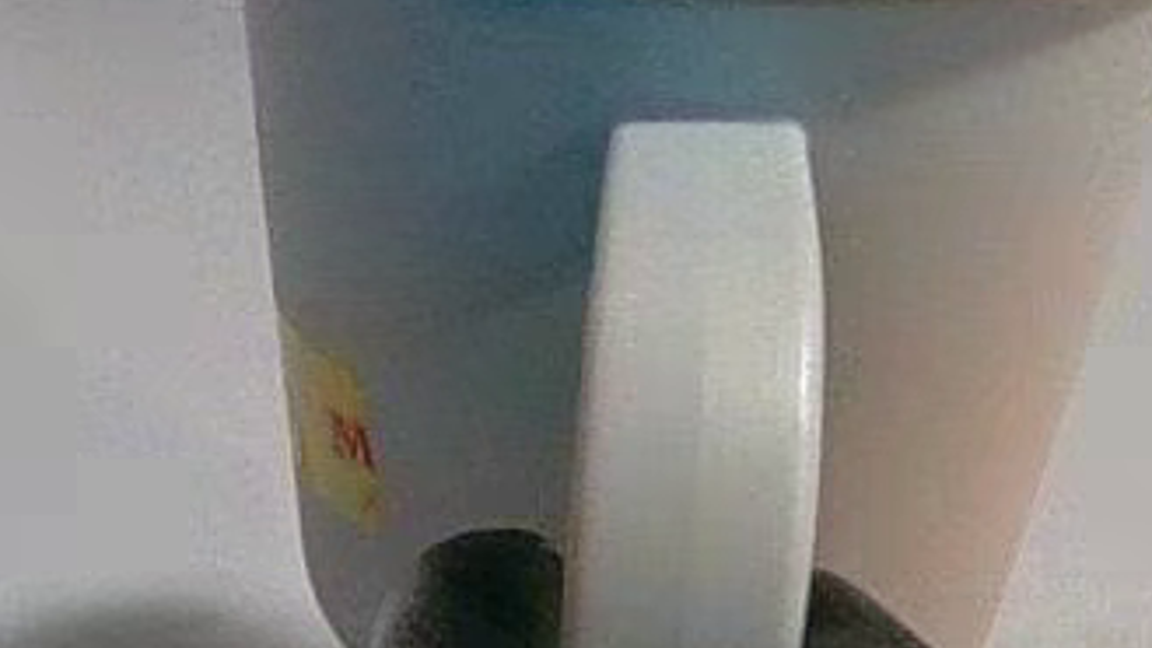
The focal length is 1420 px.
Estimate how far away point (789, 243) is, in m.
0.082
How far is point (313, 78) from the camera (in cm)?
11.6
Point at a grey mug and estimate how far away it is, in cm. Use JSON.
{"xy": [733, 134], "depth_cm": 9.4}
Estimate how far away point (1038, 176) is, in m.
0.112
